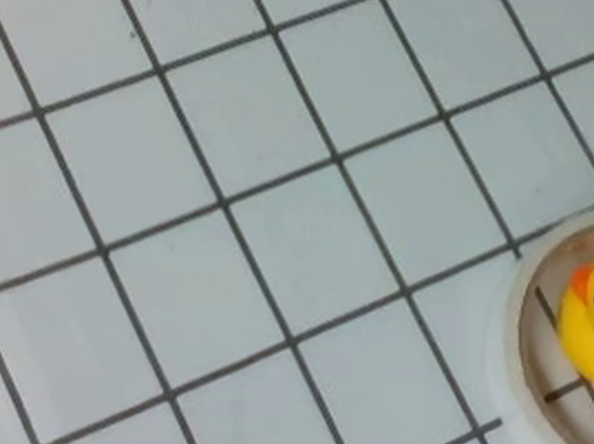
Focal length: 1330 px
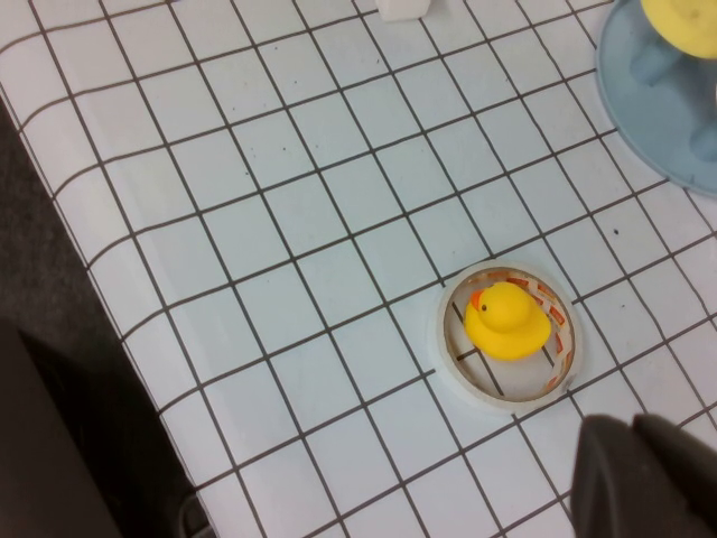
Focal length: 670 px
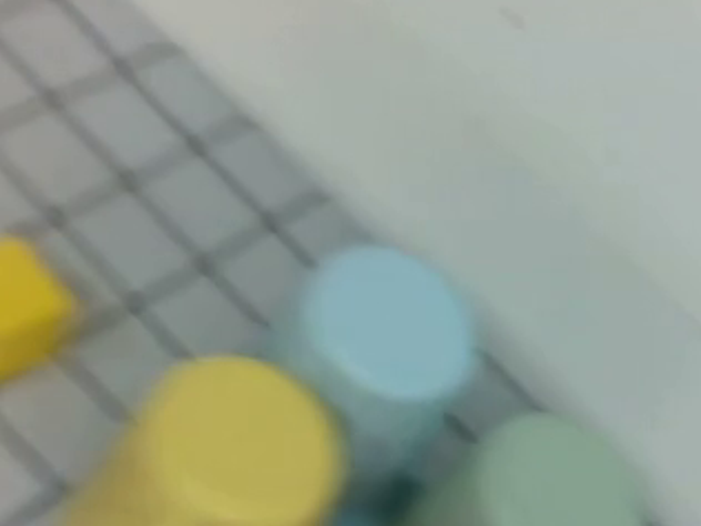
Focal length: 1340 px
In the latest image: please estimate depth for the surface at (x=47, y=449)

53.0 cm

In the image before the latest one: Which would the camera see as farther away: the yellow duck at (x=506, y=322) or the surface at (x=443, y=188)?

The surface at (x=443, y=188)

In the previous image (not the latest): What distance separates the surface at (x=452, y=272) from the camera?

43.0 cm

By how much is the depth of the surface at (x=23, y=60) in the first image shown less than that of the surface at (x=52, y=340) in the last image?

13.2 cm

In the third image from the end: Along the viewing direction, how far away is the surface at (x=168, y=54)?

42.6 cm

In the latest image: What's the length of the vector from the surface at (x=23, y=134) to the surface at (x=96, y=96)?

4.4 cm

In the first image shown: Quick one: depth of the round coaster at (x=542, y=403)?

40.1 cm

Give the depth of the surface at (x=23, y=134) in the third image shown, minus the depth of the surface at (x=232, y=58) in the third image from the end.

18.9 cm

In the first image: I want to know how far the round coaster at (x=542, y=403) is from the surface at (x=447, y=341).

3.4 cm

